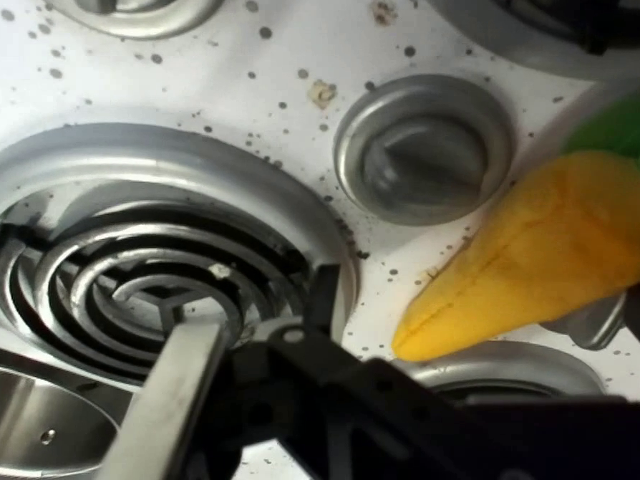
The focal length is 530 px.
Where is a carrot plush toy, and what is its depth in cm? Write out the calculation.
Location: (548, 250)
Opposite edges: (507, 195), (600, 298)
Span in the image = sqrt((600 - 507)**2 + (298 - 195)**2) = 139 px
True span ~ 3.8 cm
Distance from the camera = focal length * true span / span in the image = 530 * 3.8 / 139 = 14.5 cm
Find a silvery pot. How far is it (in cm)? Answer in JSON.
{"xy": [16, 423], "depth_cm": 31.8}
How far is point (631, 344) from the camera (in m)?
0.23
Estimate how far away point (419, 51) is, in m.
0.14
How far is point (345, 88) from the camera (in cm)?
14.5
